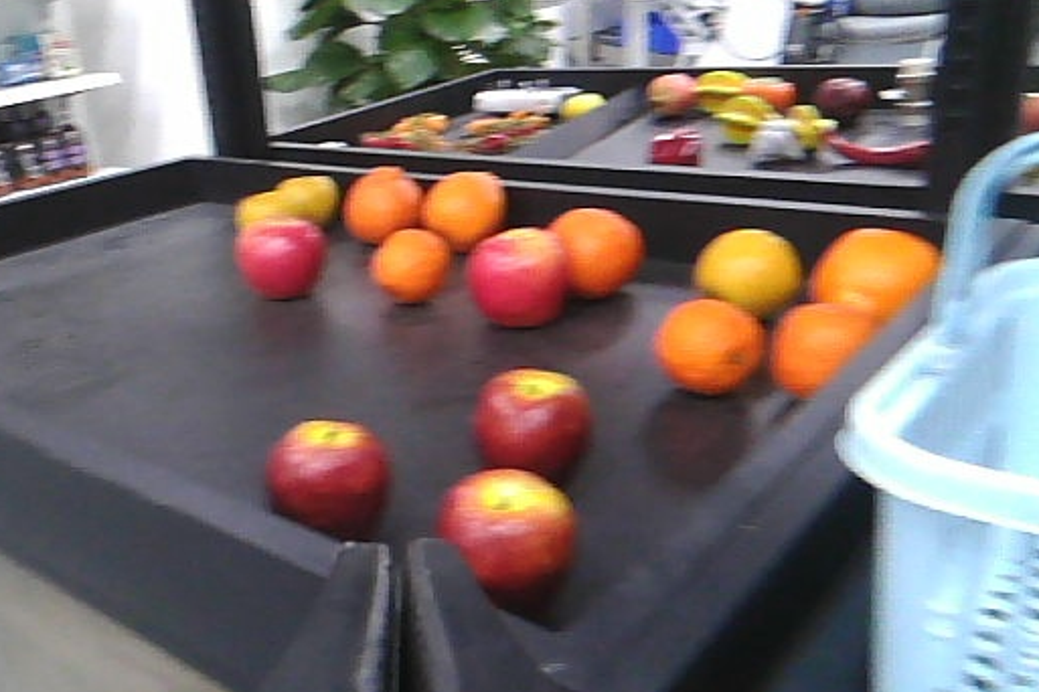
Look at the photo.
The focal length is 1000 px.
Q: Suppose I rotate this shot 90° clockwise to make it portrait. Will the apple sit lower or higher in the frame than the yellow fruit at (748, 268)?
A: higher
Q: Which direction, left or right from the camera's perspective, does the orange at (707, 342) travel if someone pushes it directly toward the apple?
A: left
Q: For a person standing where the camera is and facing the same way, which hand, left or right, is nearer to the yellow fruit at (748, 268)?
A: right
